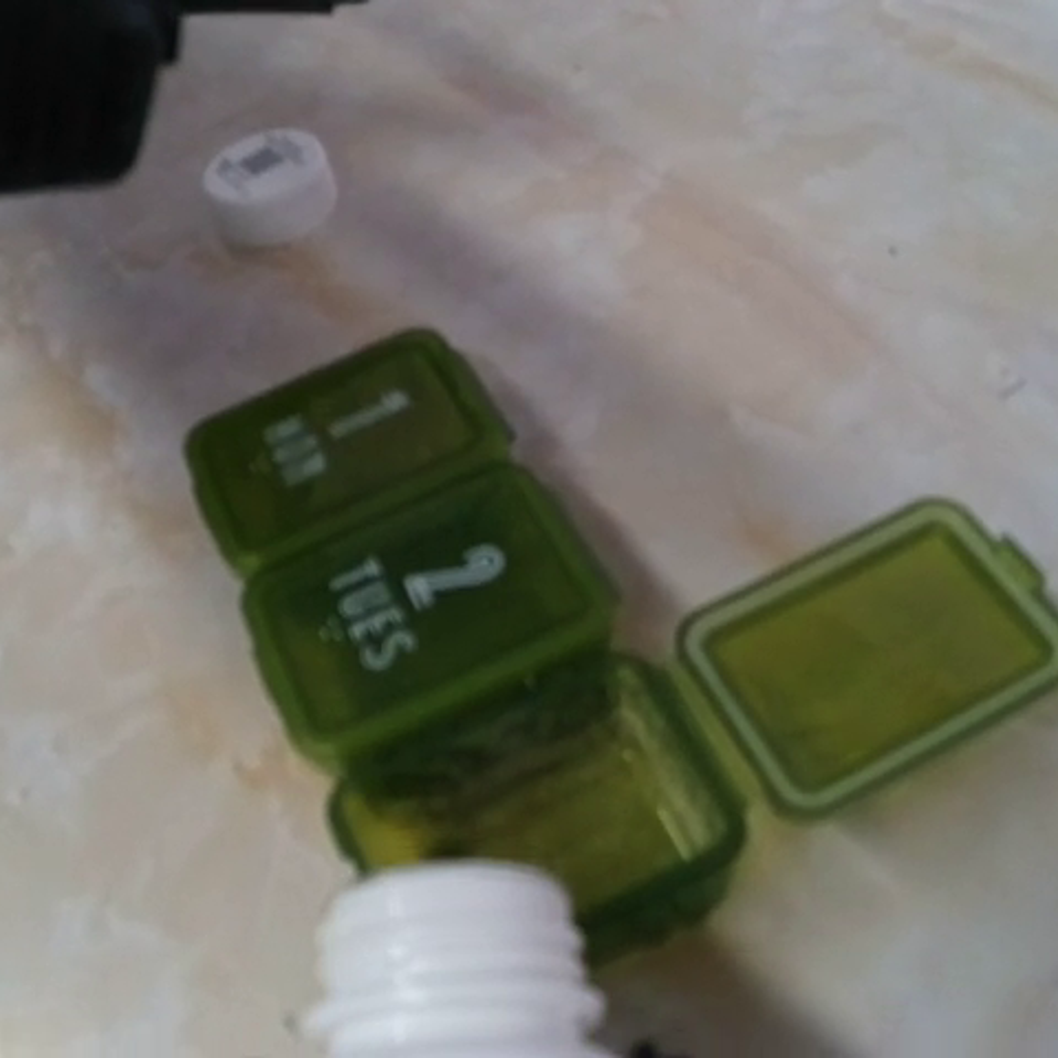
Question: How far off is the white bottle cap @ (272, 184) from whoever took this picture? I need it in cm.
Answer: It's roughly 21.3cm from the lens.

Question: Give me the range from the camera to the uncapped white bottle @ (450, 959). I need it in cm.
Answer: 8.4cm from the camera.

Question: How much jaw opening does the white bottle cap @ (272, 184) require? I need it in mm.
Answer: Best guess: 24mm.

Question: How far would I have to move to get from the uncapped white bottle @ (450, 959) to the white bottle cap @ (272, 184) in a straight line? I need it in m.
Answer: About 0.168m, straight-line.

